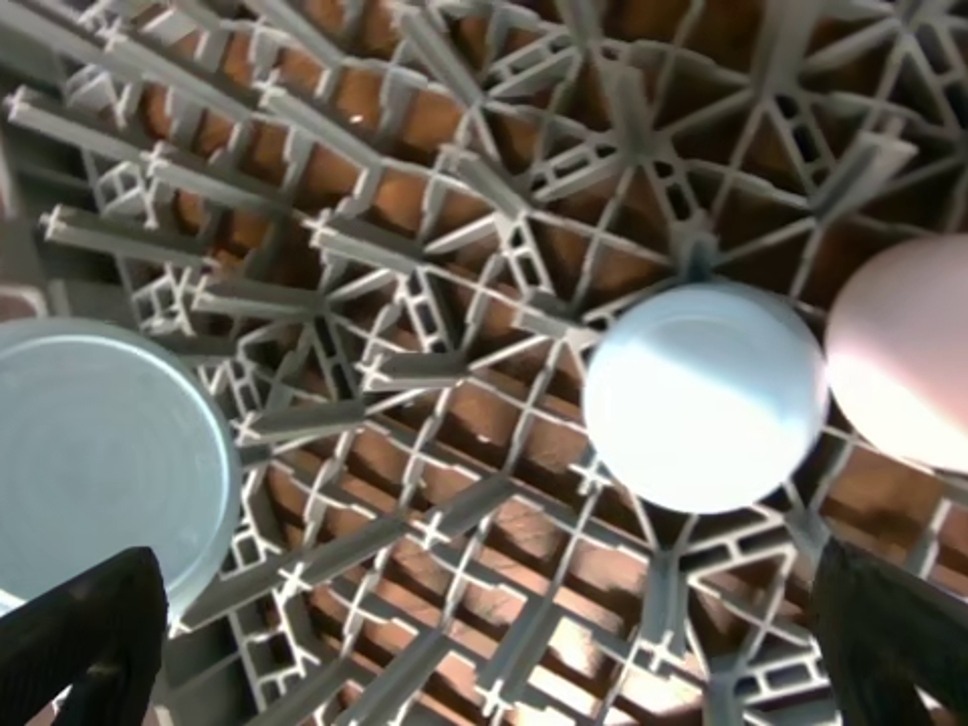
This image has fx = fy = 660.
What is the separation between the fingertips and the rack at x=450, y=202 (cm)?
Looks like 22.5 cm.
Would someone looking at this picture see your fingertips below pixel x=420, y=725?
No.
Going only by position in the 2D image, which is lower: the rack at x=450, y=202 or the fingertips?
In the 2D image, the fingertips appear lower than the rack at x=450, y=202.
